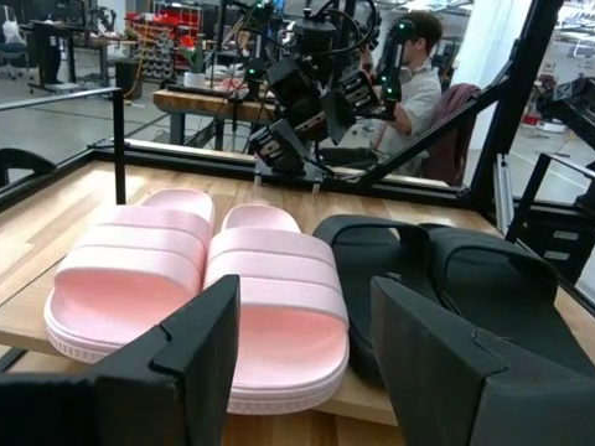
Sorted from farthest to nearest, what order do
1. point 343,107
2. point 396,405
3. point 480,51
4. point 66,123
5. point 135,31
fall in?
point 135,31 > point 66,123 > point 480,51 > point 343,107 > point 396,405

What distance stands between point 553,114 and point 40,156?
1.064 meters

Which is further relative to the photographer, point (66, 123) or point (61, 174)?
point (66, 123)

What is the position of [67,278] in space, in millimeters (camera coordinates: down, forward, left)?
(35, 248, 148)

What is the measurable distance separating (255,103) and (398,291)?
176.5cm

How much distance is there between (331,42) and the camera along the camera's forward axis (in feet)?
1.891

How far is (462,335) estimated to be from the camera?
0.235 feet

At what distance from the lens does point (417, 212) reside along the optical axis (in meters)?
0.723

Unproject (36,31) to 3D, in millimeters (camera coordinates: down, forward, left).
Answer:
(-2311, 4641, 3148)

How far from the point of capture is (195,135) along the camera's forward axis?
2109 millimetres

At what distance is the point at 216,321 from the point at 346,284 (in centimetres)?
23.3

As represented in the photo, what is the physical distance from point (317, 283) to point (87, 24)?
5.623 metres

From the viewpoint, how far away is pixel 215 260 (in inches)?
10.17

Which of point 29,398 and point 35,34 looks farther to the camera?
point 35,34

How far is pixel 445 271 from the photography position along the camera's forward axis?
0.327 metres

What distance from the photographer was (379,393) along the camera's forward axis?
9.92 inches

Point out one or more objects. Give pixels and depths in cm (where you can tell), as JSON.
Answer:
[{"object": "shelf", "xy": [13, 325], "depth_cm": 25.4}, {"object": "person", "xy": [415, 74]}]

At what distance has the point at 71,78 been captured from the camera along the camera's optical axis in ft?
16.550
